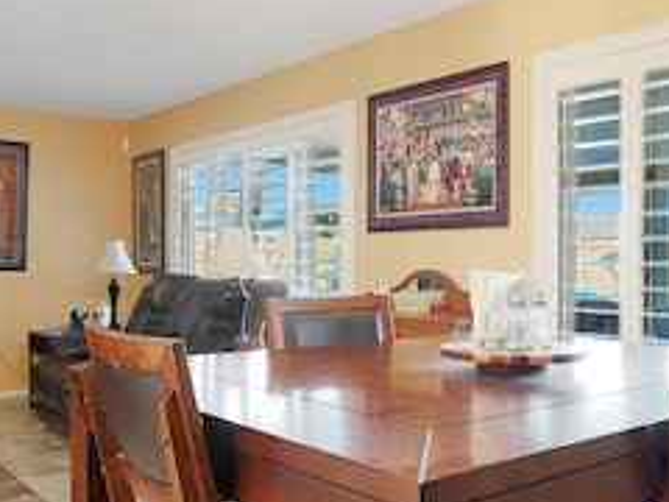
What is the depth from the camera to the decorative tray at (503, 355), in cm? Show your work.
Edges: (439, 351), (581, 358)
Actual size across the view ≈ 31.4 cm
Size in pixels = √((581 - 439)² + (358 - 351)²) = 142 px
Focal length ≈ 770 px
Depth = focal length · actual size / size in pixels = 770 · 31.4 / 142 = 170.3 cm
